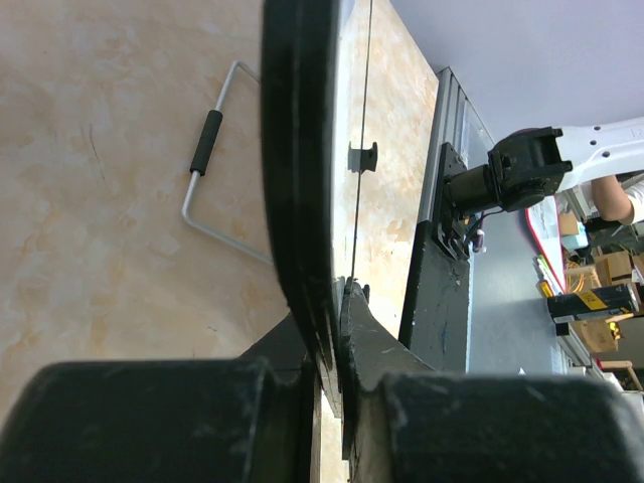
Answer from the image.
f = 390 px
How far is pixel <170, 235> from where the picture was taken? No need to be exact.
About 24 cm.
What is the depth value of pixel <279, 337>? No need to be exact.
About 9 cm.
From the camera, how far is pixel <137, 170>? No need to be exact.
About 23 cm.
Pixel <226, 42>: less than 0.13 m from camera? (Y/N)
N.
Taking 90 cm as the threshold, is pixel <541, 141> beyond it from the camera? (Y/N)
N.
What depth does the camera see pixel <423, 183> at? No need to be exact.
About 54 cm.
